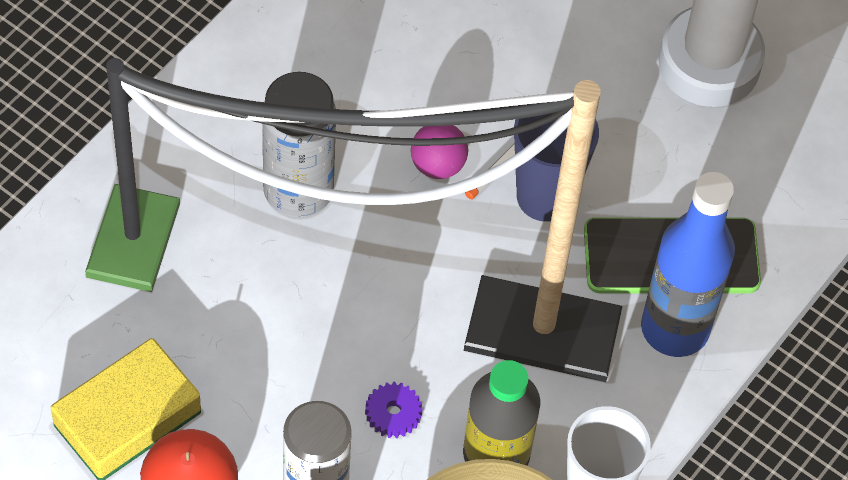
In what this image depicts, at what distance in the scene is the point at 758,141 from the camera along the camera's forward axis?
2.31 metres

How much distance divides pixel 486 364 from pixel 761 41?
0.40 metres

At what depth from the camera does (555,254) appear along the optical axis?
2.07m

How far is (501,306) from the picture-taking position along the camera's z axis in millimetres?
2201

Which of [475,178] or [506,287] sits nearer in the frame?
[475,178]

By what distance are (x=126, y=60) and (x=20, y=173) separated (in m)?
0.21

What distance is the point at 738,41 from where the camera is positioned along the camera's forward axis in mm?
2275

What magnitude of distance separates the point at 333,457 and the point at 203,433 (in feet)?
0.44

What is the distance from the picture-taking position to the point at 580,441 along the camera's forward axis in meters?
2.08

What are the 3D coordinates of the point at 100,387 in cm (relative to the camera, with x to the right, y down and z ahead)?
(-26.6, 12.1, 212.2)

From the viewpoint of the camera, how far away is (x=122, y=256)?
220.7 centimetres

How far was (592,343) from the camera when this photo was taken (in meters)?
2.19

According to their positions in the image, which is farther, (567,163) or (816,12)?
(816,12)

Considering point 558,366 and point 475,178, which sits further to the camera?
point 558,366

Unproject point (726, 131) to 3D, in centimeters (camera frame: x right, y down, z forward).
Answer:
(27.1, -9.7, 231.6)

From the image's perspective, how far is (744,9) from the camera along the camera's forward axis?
2228 millimetres

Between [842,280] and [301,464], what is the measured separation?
1343 millimetres
